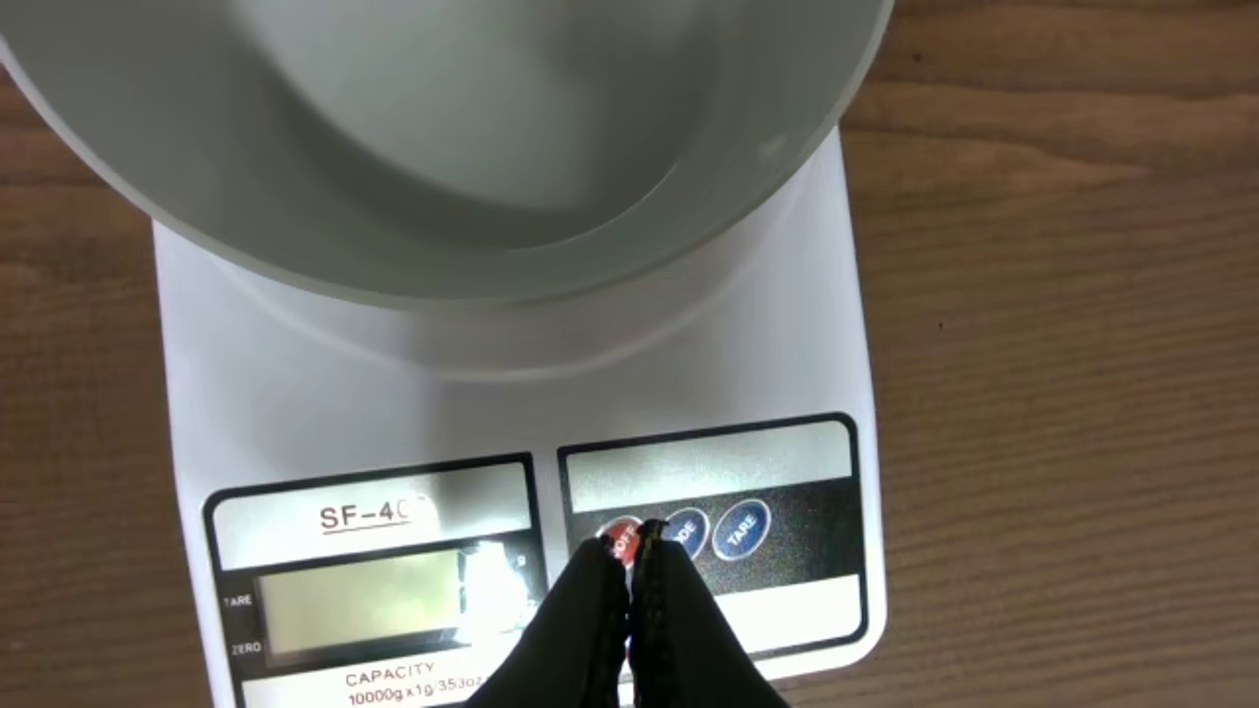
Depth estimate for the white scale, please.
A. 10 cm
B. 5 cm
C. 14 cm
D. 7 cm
C

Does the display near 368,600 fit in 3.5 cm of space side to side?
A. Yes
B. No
A

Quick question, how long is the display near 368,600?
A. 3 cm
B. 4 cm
B

